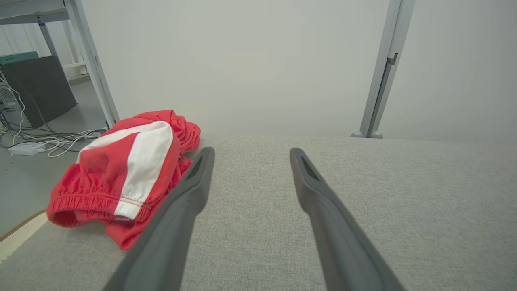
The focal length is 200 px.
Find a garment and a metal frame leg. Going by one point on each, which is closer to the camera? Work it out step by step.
Garment: at (125, 169), depth ≈ 19.1 cm
Metal frame leg: at (91, 60), depth ≈ 72.6 cm
Compare the depths: 19.1 < 72.6
Closer: garment
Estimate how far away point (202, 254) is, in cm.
20.1
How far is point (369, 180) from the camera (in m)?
0.283
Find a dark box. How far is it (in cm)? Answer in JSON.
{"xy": [38, 89], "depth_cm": 137.2}
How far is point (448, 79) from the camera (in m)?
0.575
